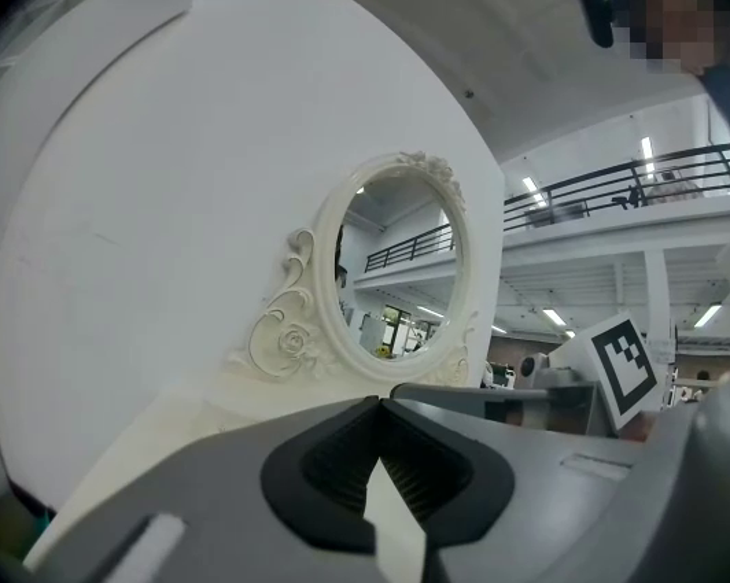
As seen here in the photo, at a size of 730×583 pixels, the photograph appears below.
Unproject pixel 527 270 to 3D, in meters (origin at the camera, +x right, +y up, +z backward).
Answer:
(2.604, 0.359, -2.775)

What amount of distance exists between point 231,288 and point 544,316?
18.957 feet

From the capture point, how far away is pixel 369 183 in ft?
1.731

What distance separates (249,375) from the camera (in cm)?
36.7

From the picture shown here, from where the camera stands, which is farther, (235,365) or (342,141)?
(342,141)

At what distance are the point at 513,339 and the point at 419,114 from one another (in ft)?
20.262

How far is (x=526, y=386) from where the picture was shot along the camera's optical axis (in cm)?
13.2

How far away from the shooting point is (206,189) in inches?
14.75

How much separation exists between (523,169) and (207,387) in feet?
17.700

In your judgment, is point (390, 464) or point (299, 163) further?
point (299, 163)

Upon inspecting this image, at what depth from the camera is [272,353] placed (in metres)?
0.393

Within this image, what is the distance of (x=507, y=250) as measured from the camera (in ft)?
9.456

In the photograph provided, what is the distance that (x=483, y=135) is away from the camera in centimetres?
320.2

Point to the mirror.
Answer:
[399, 273]

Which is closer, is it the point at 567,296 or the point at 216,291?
the point at 216,291

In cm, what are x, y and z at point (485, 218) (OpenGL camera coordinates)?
(52.6, 32.8, -80.7)

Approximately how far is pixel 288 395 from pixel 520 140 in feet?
16.315

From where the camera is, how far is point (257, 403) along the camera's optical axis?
1.205 feet
